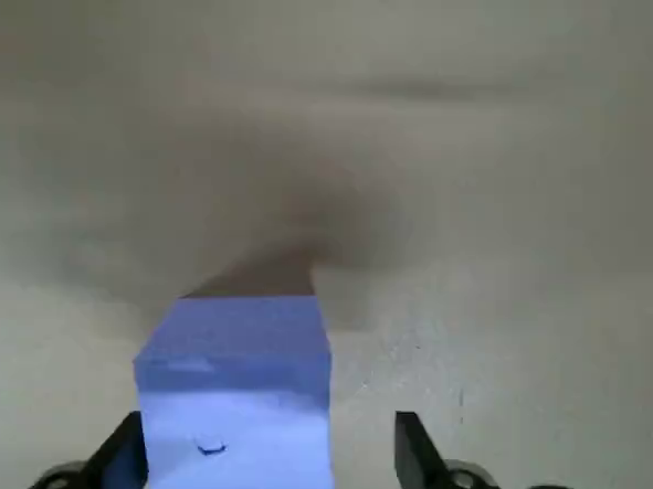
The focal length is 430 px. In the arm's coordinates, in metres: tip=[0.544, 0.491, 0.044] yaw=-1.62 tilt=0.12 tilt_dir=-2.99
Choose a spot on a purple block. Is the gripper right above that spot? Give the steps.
Purple block: pixel (239, 408)
Spot straight below the gripper: (277, 416)
Error right in the image ≈ -0.010 m
Error up in the image ≈ 0.021 m
Image right, in the arm's axes = (cos(yaw), sin(yaw)) = (cos(-1.62), sin(-1.62)) = (-0.049, -0.999)
Image up, in the arm's axes = (-sin(yaw), cos(yaw)) = (0.999, -0.049)
Move = error right × image right + error up × image up = -0.010 × (-0.049, -0.999) + 0.021 × (0.999, -0.049) = (0.021, 0.009) m
Target = tip + move = (0.544, 0.491) + (0.021, 0.009) = (0.565, 0.500) m
Length of the move = √(0.021² + 0.009²) = 0.023 m
Lined up (within 0.02 m)? 0.023 ≥ 0.02, so no
